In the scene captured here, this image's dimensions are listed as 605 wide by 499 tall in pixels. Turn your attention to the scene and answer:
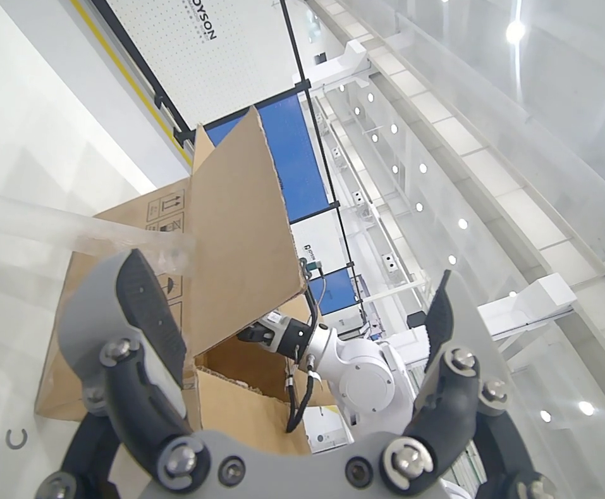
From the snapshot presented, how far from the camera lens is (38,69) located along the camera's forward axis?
383 mm

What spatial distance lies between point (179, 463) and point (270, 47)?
2.581 meters

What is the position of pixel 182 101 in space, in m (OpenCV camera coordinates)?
(-0.924, -1.140, 2.296)

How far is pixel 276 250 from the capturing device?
0.221 m

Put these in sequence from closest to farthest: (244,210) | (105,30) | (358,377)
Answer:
(244,210) < (358,377) < (105,30)

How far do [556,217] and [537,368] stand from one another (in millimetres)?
2606

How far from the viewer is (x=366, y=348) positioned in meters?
0.426

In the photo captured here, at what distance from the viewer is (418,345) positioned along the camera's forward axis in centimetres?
560.0

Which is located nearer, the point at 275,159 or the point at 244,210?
the point at 244,210

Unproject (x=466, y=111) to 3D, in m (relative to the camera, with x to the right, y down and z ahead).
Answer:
(3.010, -2.542, 5.593)

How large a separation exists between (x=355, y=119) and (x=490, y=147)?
365.3 cm

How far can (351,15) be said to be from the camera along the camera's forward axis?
286.26 inches

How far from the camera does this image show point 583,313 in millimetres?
3938

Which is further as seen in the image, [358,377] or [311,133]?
[311,133]

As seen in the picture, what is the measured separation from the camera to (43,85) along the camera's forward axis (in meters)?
0.387

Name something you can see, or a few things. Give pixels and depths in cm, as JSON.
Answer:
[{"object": "box", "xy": [238, 253], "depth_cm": 24.6}]

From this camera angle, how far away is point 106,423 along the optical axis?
3.06 inches

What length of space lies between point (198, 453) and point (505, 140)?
631.2cm
